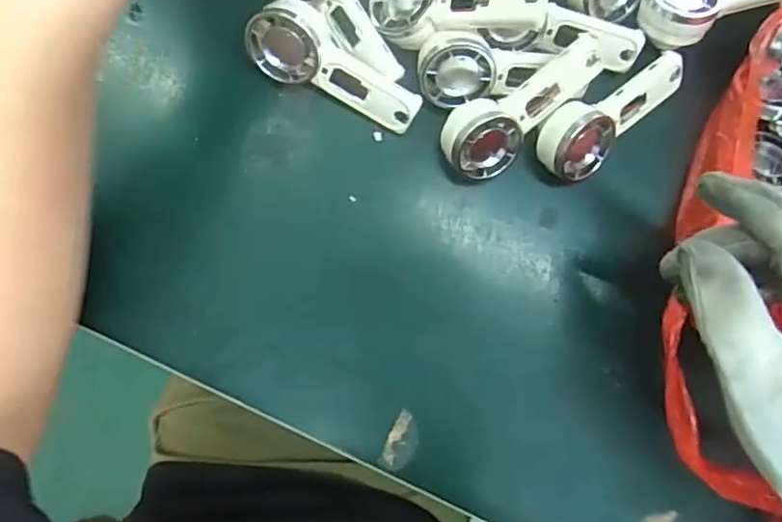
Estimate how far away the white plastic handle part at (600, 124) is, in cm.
31.4
